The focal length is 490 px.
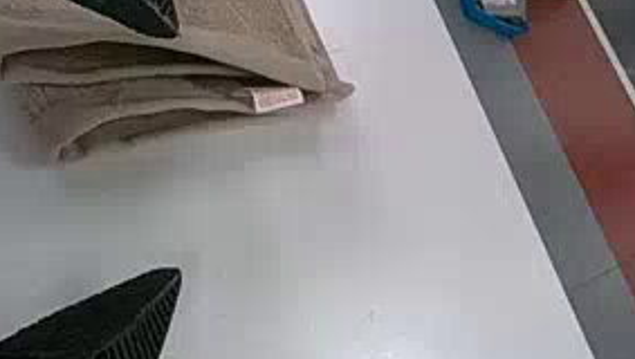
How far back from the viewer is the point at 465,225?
316mm

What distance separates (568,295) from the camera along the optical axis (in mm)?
1564

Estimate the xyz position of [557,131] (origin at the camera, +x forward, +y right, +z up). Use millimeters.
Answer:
(1903, 989, 198)

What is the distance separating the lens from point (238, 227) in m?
0.246

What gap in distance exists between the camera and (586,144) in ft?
6.477

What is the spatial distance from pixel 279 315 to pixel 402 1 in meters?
0.258

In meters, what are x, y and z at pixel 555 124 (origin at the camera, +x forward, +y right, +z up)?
(1.911, 0.984, 0.226)

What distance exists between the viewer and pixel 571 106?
203.2cm

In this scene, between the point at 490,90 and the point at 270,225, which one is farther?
the point at 490,90

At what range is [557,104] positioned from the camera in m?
1.980

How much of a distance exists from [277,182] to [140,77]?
0.085 meters

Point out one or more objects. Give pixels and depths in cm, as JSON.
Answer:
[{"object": "small pale label", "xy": [277, 97], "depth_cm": 27.6}]

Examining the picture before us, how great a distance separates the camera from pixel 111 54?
0.785ft

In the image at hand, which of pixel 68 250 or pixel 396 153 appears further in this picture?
pixel 396 153

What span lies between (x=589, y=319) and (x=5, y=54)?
1782mm

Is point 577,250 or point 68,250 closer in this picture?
point 68,250

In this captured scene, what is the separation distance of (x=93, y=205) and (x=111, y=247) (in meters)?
0.020

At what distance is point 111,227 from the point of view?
8.70 inches
